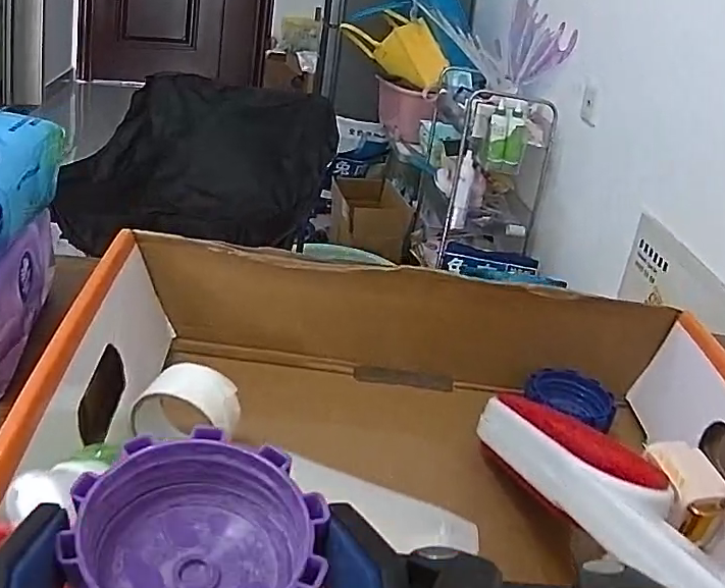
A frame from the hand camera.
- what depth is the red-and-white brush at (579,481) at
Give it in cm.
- The distance between the lens and the red-and-white brush at (579,481) is 27.8 cm.
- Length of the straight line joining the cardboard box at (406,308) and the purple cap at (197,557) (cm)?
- In the real scene, the cardboard box at (406,308) and the purple cap at (197,557) are separated by 28.4 cm, point to point.
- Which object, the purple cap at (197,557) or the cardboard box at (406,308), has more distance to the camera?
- Depth comparison of the purple cap at (197,557) and the cardboard box at (406,308): the farther is the cardboard box.
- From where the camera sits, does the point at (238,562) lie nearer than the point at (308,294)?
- yes
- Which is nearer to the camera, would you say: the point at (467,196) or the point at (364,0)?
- In the depth comparison of the point at (467,196) and the point at (364,0), the closer one is the point at (467,196).
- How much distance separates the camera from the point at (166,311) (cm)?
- From where the picture was taken, the point at (166,311) is about 40.8 cm away.
